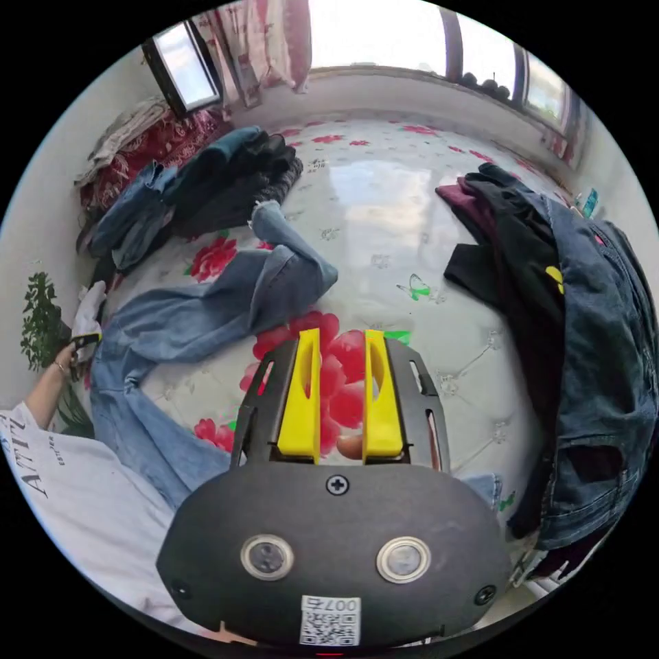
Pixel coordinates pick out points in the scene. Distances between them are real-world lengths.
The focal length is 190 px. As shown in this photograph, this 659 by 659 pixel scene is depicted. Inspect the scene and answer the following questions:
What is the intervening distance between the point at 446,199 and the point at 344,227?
28.3 cm

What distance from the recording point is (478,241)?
0.986 ft

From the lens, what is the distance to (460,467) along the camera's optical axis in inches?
7.52

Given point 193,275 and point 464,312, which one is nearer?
point 464,312

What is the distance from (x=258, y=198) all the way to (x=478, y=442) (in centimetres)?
60.6

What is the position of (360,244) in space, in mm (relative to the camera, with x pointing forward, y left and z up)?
(334, -60, 169)

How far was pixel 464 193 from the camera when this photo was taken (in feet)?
1.125

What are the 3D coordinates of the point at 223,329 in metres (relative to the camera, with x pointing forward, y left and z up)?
(0.300, 0.176, 0.011)

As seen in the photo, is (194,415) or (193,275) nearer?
(194,415)

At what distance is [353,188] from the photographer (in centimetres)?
40.9

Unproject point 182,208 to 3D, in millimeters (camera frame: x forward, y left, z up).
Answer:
(369, 394, 346)

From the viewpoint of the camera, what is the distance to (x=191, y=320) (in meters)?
0.329

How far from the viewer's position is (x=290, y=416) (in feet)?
0.229

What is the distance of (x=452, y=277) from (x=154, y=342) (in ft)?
1.965

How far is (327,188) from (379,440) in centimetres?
55.6

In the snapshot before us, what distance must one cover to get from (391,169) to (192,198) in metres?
0.560

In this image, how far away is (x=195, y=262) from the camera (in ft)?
1.324

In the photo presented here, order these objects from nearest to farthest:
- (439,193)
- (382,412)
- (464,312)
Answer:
1. (382,412)
2. (464,312)
3. (439,193)

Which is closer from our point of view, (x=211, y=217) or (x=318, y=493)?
(x=318, y=493)

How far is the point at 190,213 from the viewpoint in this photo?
15.22 inches

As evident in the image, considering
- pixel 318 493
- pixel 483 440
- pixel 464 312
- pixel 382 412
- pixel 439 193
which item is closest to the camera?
pixel 318 493

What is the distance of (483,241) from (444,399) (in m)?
0.326

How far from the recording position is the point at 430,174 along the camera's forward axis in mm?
415
